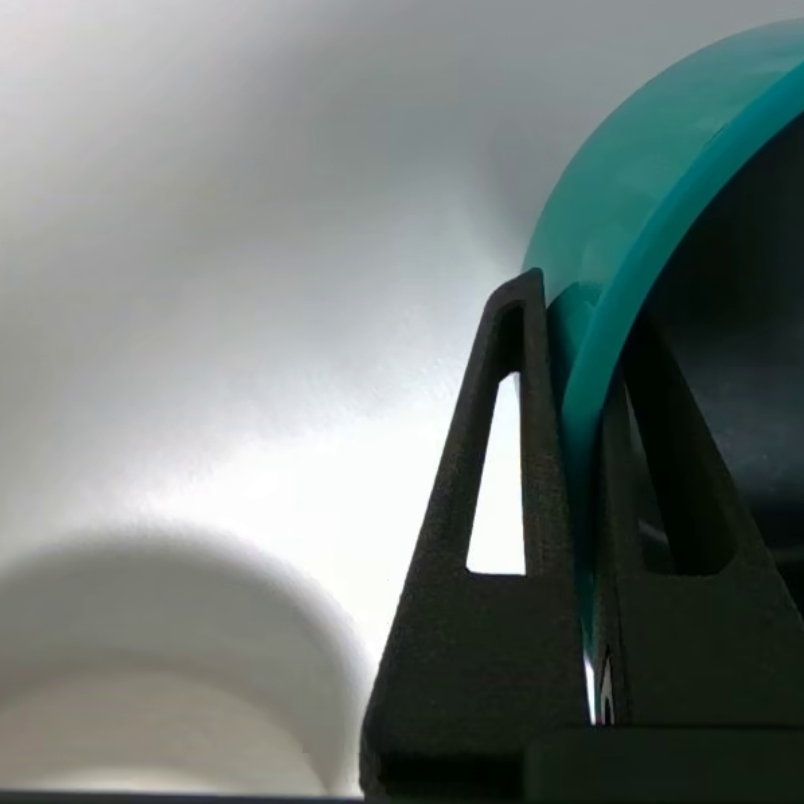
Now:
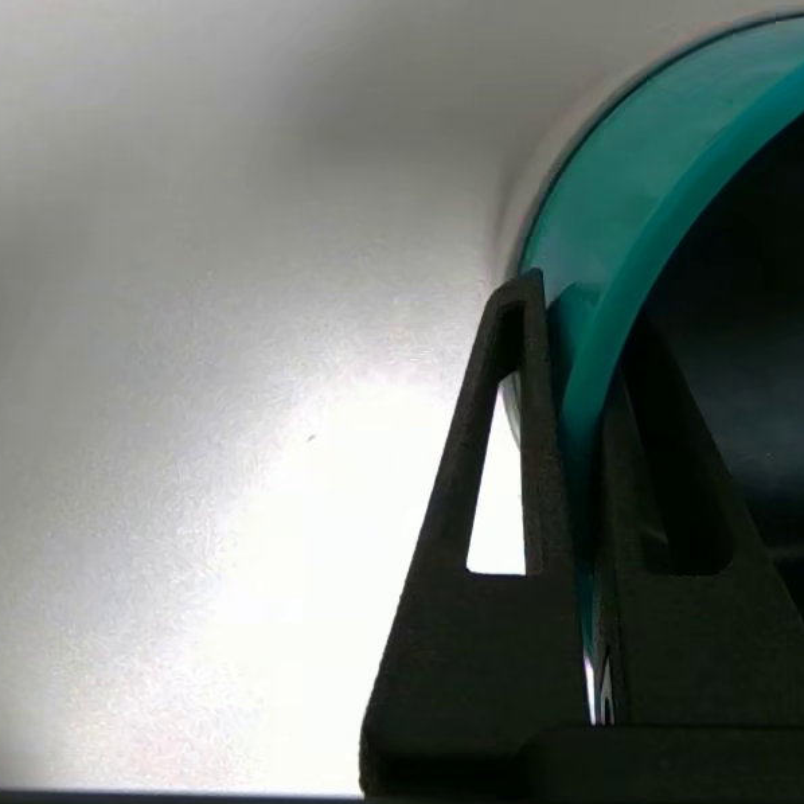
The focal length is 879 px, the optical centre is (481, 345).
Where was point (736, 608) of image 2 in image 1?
on the gripper
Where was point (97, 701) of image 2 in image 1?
out of view
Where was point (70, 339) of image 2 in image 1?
out of view
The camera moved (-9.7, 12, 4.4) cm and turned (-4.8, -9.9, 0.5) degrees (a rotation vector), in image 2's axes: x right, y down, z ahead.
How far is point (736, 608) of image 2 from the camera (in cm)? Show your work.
Match in image 1: it moves with the camera, so can't triangulate
Depth by eye ≈ 5.9 cm
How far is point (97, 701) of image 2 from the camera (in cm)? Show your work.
Match in image 1: out of view, so can't triangulate
Depth by eye ≈ 22.0 cm
